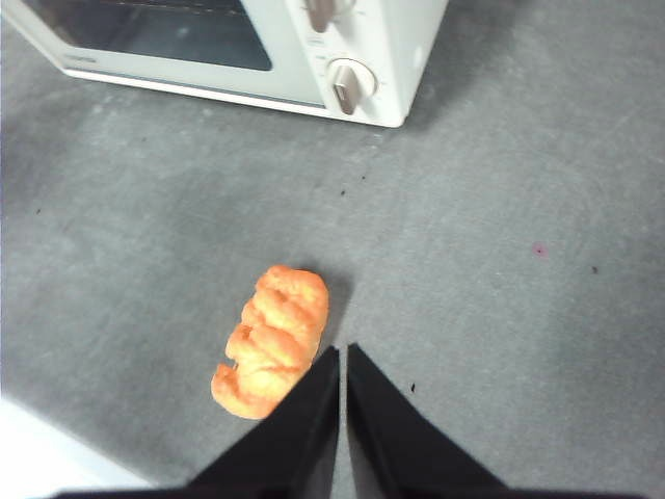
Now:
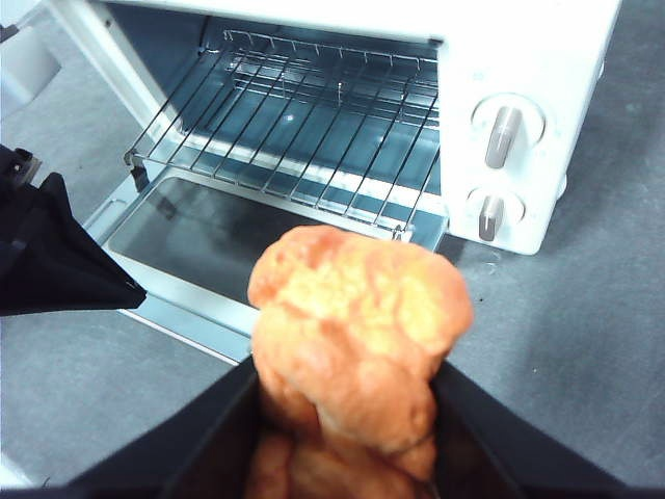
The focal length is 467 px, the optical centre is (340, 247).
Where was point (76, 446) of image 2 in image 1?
[12, 349]
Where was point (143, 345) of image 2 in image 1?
[64, 257]
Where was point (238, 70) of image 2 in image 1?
out of view
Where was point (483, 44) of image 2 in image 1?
out of view
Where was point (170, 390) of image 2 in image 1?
[91, 291]
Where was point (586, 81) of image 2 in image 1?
out of view
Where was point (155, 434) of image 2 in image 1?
on the gripper
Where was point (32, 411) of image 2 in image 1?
out of view
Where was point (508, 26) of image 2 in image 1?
out of view
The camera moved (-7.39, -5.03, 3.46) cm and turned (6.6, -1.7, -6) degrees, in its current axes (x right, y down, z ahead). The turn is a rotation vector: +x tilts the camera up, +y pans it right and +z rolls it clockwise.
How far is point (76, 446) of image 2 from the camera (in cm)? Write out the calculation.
Same point in image 1: (12, 349)
Lens distortion: small
Corrected for the turn = (12, 349) rotated by (-6.6, 1.7, 6) degrees = (12, 369)
Shift in y = 369 - 446 = -77 px
Pixels from centre = 369 - 247 = 122 px
Depth = (focal length * move down - pixels from centre * move ahead) / shift = (467 * (-5.03) - 122 * 3.46) / (-77) = (-2349.01 - 422.12) / (-77) = -2771.13 / (-77) = 36.0 cm
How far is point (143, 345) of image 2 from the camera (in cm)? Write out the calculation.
Same point in image 1: (64, 257)
Lens distortion: small
Corrected for the turn = (64, 257) rotated by (-6.6, 1.7, 6) degrees = (79, 282)
Shift in x = 79 - 143 = -64 px
Pixels from centre = 79 - 340 = -261 px
Depth = (focal length * move right - pixels from centre * move ahead) / shift = (467 * (-7.39) - (-261) * 3.46) / (-64) = (-3451.13 - (-903.06)) / (-64) = -2548.07 / (-64) = 39.8 cm
